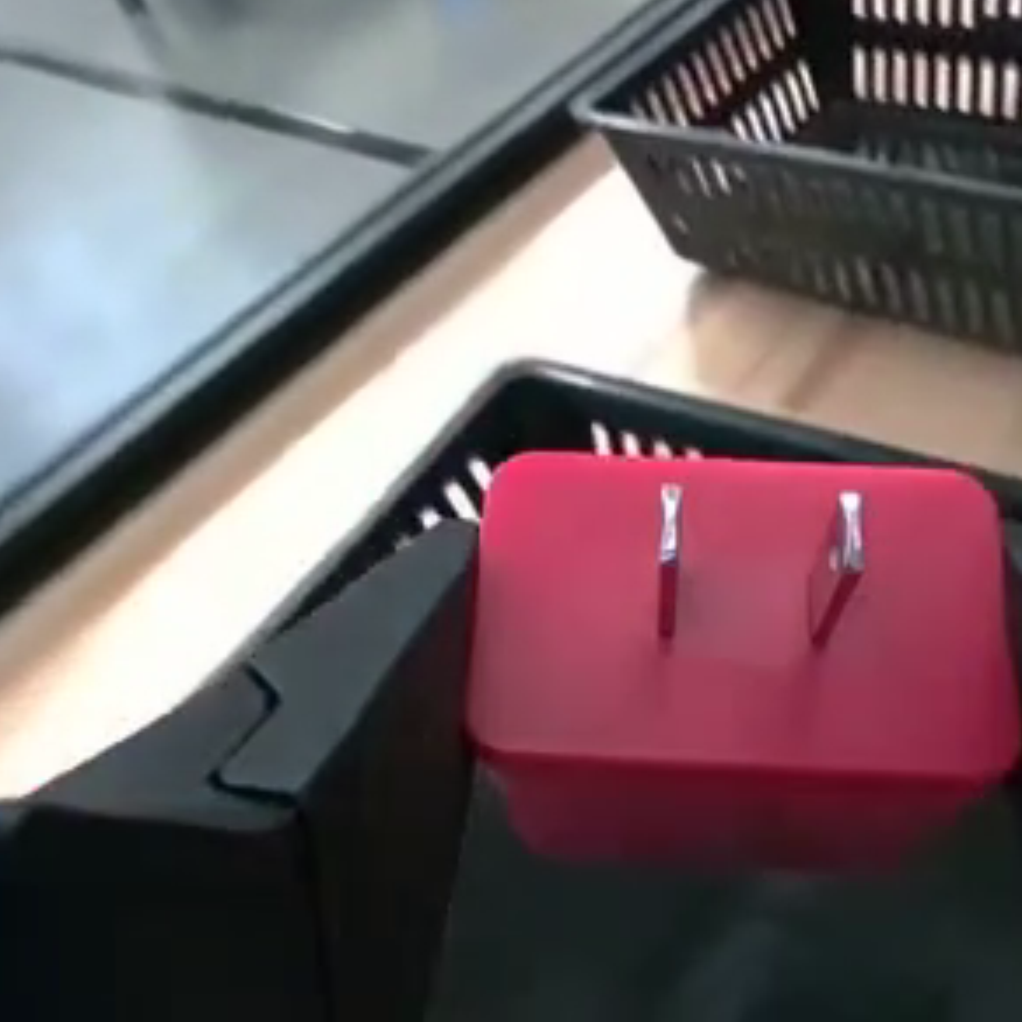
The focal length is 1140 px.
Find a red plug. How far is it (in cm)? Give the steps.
Position in the image: (747, 708)
Endpoints: (474, 655), (1013, 671)
Size in the image = √((1013 − 474)² + (671 − 655)²) = 539 px
True size ≈ 4.3 cm
Depth = focal length × true size ÷ size in the image = 1140 × 4.3 ÷ 539 = 9.1 cm
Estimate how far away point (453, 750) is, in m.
0.09
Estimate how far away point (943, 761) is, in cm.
8.8
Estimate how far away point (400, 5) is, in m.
3.05
